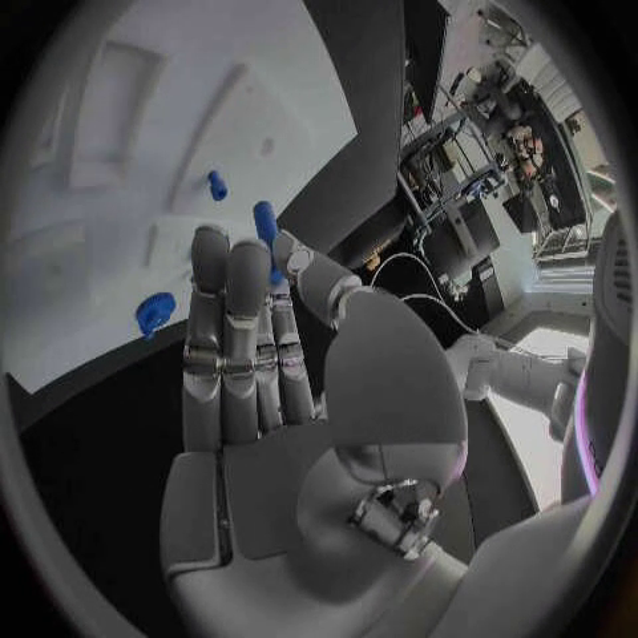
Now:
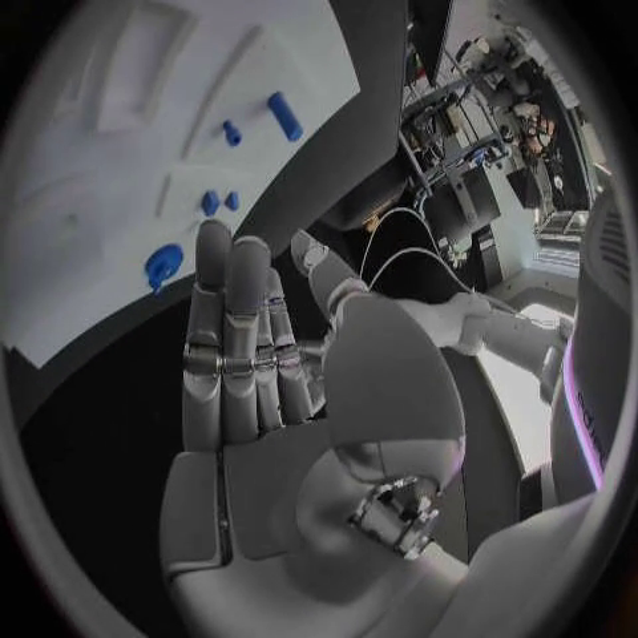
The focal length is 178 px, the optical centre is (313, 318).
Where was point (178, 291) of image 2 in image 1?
[170, 335]
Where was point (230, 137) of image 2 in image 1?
[215, 191]
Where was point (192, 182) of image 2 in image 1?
[179, 234]
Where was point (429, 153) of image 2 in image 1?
[427, 190]
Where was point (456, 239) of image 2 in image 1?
[456, 274]
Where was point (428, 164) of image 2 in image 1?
[427, 201]
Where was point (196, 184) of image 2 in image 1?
[184, 235]
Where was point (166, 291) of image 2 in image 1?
[158, 336]
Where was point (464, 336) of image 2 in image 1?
[470, 383]
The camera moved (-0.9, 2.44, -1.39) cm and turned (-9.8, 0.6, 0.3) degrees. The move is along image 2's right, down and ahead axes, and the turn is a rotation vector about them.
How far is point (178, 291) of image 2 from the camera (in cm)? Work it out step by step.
Match in image 1: (170, 335)
Lens distortion: too large to triangulate
Depth by eye ~ 34.0 cm
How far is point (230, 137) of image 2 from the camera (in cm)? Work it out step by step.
Match in image 1: (215, 191)
Lens distortion: too large to triangulate
Depth by eye ~ 11.1 cm
